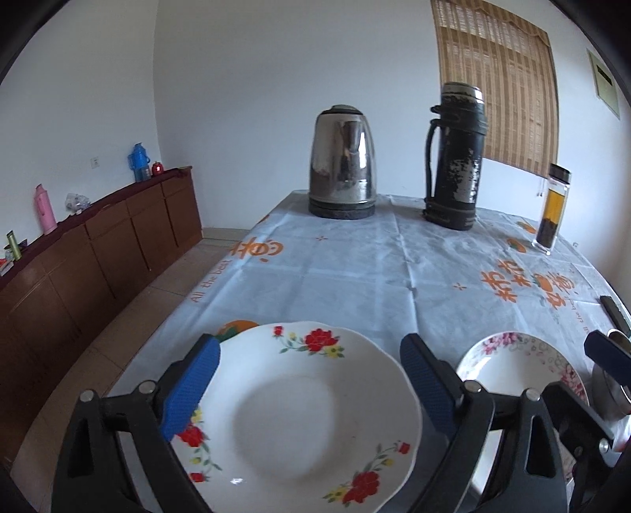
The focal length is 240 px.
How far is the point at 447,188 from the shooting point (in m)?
0.431

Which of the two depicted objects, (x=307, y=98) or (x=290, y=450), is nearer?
(x=290, y=450)

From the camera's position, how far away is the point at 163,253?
1831 mm

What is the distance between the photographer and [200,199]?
7.021ft

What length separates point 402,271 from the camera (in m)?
0.330

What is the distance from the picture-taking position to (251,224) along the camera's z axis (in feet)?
7.059

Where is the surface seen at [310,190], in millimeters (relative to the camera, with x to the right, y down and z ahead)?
(6, -179, 526)

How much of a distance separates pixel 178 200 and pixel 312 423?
2231mm

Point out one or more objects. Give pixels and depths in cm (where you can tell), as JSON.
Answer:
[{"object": "wooden sideboard", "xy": [99, 252]}, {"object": "black flask", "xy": [454, 158], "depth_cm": 39.1}, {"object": "steel kettle", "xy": [342, 165], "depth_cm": 46.1}]

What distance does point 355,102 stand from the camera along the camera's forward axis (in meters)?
1.363

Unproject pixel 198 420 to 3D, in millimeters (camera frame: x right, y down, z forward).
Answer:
(-81, 111, 140)

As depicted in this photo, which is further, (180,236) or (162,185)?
(180,236)

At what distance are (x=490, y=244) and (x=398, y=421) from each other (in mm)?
443

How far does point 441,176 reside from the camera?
17.16 inches

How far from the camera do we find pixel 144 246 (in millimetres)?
1599

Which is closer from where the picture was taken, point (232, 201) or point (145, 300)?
point (145, 300)

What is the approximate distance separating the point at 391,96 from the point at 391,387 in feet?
5.816

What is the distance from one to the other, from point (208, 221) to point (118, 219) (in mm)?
1022
